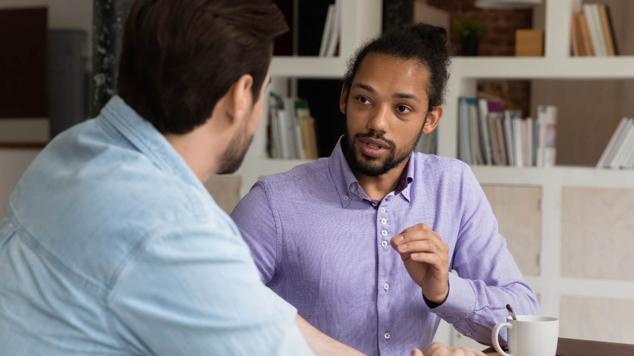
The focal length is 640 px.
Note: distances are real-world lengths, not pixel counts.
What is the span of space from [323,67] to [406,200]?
5.60ft

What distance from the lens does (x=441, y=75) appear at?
1.67 m

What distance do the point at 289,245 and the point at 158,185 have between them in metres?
0.74

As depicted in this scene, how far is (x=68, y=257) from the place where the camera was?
72cm

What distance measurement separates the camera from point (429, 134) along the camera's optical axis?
10.3 ft

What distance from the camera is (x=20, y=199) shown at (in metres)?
0.81

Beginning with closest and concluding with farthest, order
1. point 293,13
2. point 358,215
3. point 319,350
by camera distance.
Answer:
point 319,350
point 358,215
point 293,13

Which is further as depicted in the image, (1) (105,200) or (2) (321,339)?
(2) (321,339)

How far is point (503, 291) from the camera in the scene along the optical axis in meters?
1.42

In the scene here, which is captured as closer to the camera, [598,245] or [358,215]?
[358,215]

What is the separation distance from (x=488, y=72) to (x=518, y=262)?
0.91 meters

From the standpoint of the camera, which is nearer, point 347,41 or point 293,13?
point 347,41

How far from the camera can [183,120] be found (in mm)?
836

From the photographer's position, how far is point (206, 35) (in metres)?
0.80

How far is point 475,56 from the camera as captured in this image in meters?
3.36

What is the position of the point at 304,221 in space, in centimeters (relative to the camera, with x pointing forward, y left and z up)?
(148, 3, -10)

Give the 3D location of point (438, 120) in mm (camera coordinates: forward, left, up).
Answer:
(1723, -324, 154)

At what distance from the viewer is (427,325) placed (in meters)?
1.47

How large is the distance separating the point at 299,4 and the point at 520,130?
1.60 metres

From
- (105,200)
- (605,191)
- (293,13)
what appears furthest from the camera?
(293,13)

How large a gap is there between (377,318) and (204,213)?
790 mm

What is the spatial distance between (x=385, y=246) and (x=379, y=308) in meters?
0.14

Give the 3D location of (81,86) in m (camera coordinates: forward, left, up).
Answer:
(4.31, 1.58, 0.62)
